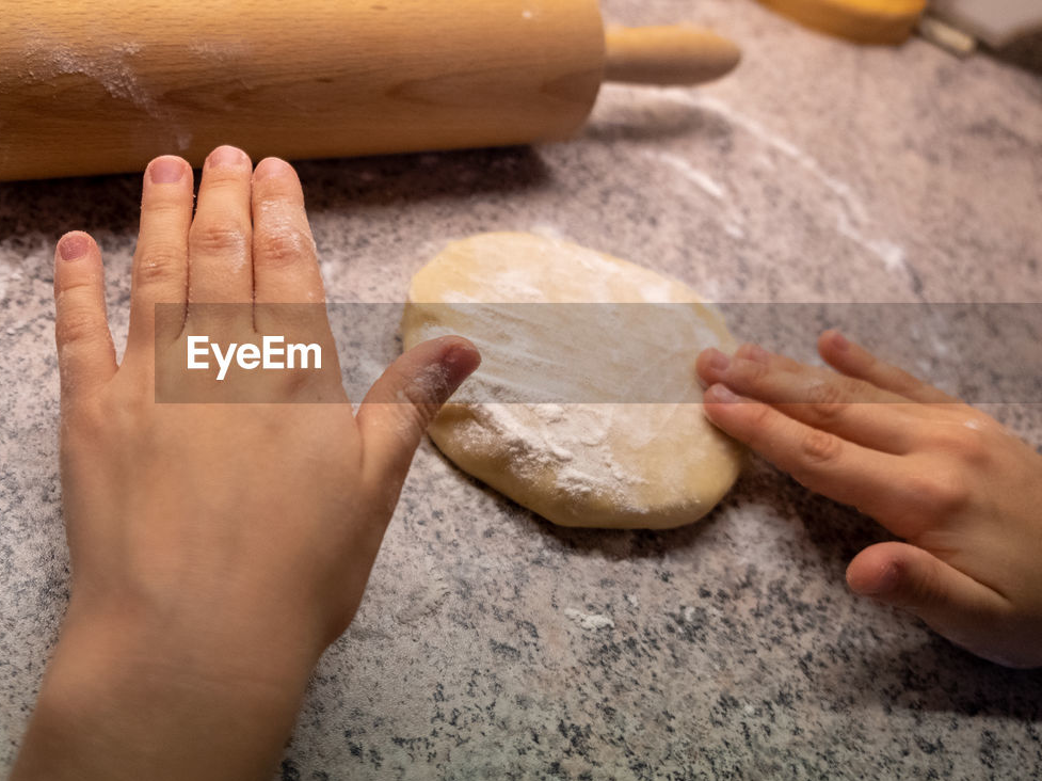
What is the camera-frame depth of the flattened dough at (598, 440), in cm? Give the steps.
Edges: (404, 345), (734, 345)
True span across the view ≈ 11.2 cm
Span in the image = 734 − 404 = 330 px
Focal length ≈ 1630 px
Distance from the camera = focal length × true span / span in the image = 1630 × 11.2 / 330 = 55.3 cm
